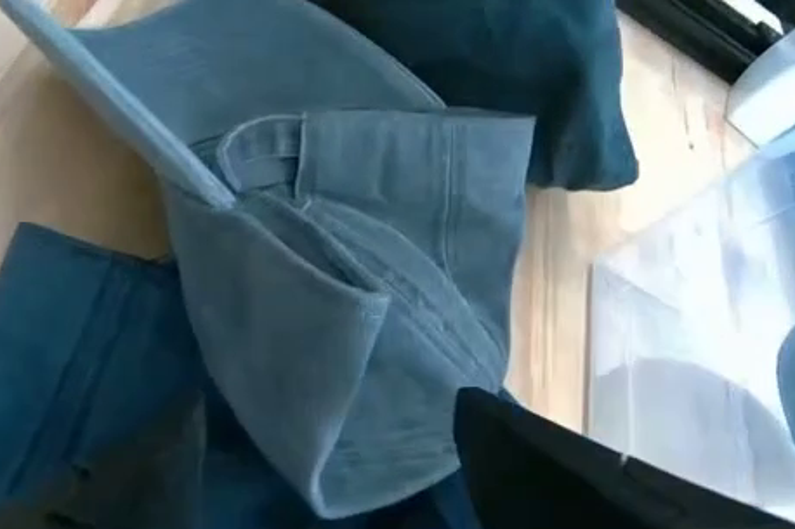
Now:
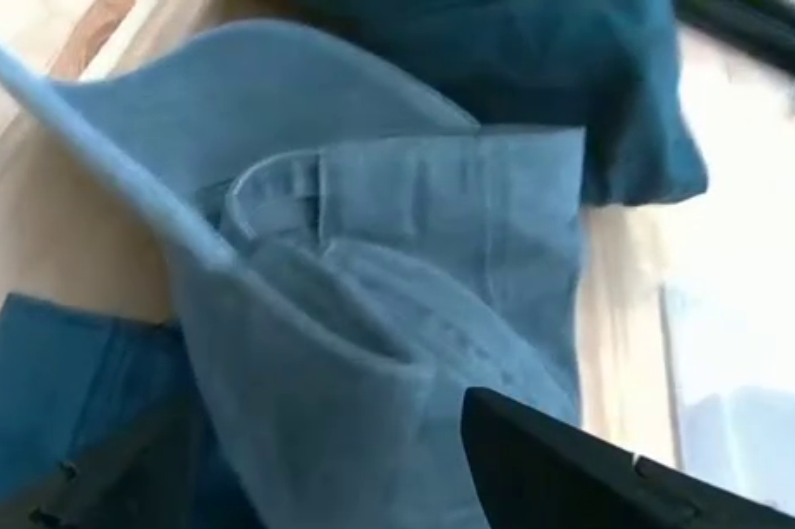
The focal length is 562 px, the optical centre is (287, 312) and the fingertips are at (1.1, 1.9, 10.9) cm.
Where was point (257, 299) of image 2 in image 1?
[256, 237]
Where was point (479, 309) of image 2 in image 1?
[431, 268]
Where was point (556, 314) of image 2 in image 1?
[495, 279]
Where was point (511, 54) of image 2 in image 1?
[476, 43]
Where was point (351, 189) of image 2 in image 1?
[328, 154]
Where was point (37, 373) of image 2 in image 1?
[47, 294]
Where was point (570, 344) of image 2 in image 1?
[505, 306]
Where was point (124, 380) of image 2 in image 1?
[121, 306]
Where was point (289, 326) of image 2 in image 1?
[279, 261]
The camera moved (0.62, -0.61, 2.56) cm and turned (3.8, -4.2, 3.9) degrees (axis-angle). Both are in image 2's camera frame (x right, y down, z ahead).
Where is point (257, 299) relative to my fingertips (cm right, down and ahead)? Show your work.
Same point in image 1: (256, 237)
Lens distortion: small
With the camera's turn undone = (256, 237) rotated by (-3.8, 4.2, -3.9) degrees = (294, 276)
Parallax in x = 294 - 257 = 37 px
Pixels from centre = 294 - 287 = 7 px
Depth = (focal length × move right - pixels from centre × move ahead) / parallax = (562 × 0.62 - 7 × 2.56) / 37 = (348.44 - 17.92) / 37 = 330.52 / 37 = 8.9 cm
Right of the camera = (x - centre x) × depth / focal length = (257 - 287) × 8.9 / 562 = -0.5 cm
Down from the camera = (y - centre y) × depth / focal length = (299 - 312) × 8.9 / 562 = -0.2 cm
From the fingertips = (right, down, depth) - fingertips = (-0.5, -0.2, 8.9) - (1.1, 1.9, 10.9) = (-1.6, -2.1, -2.0) cm
If I closed now, would that point be between the fingertips? no
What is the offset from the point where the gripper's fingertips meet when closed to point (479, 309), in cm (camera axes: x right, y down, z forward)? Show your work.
Same point in image 1: (431, 268)
Lens distortion: small
With the camera's turn undone = (431, 268) rotated by (-3.8, 4.2, -3.9) degrees = (473, 294)
Parallax in y = 294 - 309 = -15 px
Pixels from centre = 294 - 312 = -18 px
Depth = (focal length × move down - pixels from centre × move ahead) / parallax = (562 × (-0.61) - (-18) × 2.56) / (-15) = (-342.82 - (-46.08)) / (-15) = -296.74 / (-15) = 19.8 cm
Right of the camera = (x - centre x) × depth / focal length = (479 - 287) × 19.8 / 562 = 6.8 cm
Down from the camera = (y - centre y) × depth / focal length = (309 - 312) × 19.8 / 562 = -0.1 cm
From the fingertips = (right, down, depth) - fingertips = (6.8, -0.1, 19.8) - (1.1, 1.9, 10.9) = (5.7, -2.0, 8.9) cm
If I closed now, would that point be between the fingertips? no
